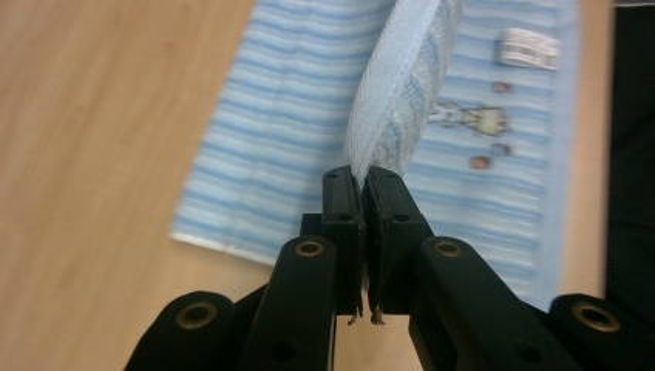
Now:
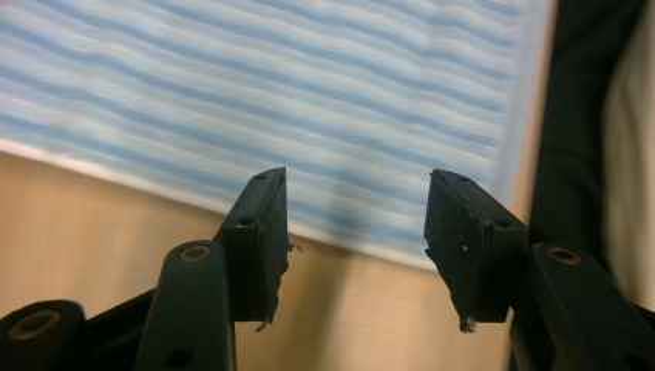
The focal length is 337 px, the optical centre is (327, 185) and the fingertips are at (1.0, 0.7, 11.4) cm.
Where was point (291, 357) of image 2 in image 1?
out of view
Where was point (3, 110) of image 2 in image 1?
[200, 220]
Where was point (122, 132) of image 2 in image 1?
[264, 228]
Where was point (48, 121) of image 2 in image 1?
[223, 224]
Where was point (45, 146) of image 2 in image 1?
[222, 241]
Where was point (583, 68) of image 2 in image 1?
[649, 149]
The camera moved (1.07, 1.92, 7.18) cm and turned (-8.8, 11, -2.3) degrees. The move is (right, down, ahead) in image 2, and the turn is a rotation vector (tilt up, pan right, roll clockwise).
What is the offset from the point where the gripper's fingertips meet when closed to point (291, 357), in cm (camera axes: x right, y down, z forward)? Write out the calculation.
Same point in image 1: out of view, so can't triangulate
Estimated depth ≈ 15.6 cm
Right of the camera = (x - centre x) × depth / focal length = (291 - 327) × 15.6 / 337 = -1.7 cm
Down from the camera = (y - centre y) × depth / focal length = (357 - 185) × 15.6 / 337 = 8.0 cm
Offset = (right, down, depth) - fingertips = (-1.7, 8.0, 15.6) - (1.0, 0.7, 11.4) = (-2.7, 7.3, 4.2) cm
Between the fingers? no
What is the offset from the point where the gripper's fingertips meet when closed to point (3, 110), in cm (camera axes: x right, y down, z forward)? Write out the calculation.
Same point in image 1: (200, 220)
Lens distortion: small
With the camera's turn undone = (200, 220) rotated by (8.8, -11, 2.3) degrees = (119, 162)
Parallax in x = 119 - 3 = 116 px
Pixels from centre = 119 - 327 = -208 px
Depth = (focal length × move right - pixels from centre × move ahead) / parallax = (337 × 1.07 - (-208) × 7.18) / 116 = (360.59 - (-1493.44)) / 116 = 1854.03 / 116 = 16.0 cm
Right of the camera = (x - centre x) × depth / focal length = (3 - 327) × 16.0 / 337 = -15.4 cm
Down from the camera = (y - centre y) × depth / focal length = (110 - 185) × 16.0 / 337 = -3.6 cm
Offset = (right, down, depth) - fingertips = (-15.4, -3.6, 16.0) - (1.0, 0.7, 11.4) = (-16.4, -4.3, 4.6) cm
Between the fingers? no
